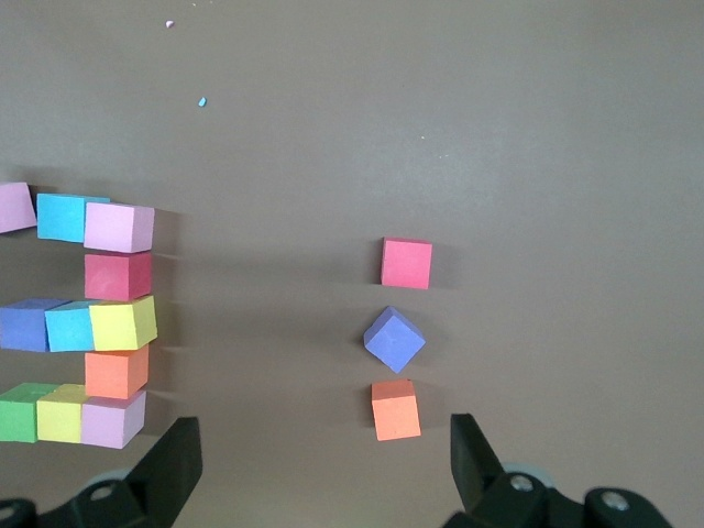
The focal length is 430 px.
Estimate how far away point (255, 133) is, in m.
0.584
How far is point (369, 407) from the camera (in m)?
0.638
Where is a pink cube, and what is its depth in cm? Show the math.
Location: (121, 228)
Edges: (117, 251), (121, 205)
Apparent span = √((121 - 117)² + (251 - 205)²) = 46 px
Real span ≈ 6.0 cm
Depth = focal length · real span / apparent span = 430 · 6.0 / 46 = 56.1 cm
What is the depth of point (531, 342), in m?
0.617
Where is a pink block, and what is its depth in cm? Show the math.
Location: (407, 257)
Edges: (383, 261), (430, 265)
Apparent span = √((430 - 383)² + (265 - 261)²) = 47 px
Real span ≈ 6.0 cm
Depth = focal length · real span / apparent span = 430 · 6.0 / 47 = 54.9 cm
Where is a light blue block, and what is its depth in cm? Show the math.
Location: (394, 340)
Edges: (377, 358), (410, 321)
Apparent span = √((410 - 377)² + (358 - 321)²) = 50 px
Real span ≈ 6.6 cm
Depth = focal length · real span / apparent span = 430 · 6.6 / 50 = 56.8 cm
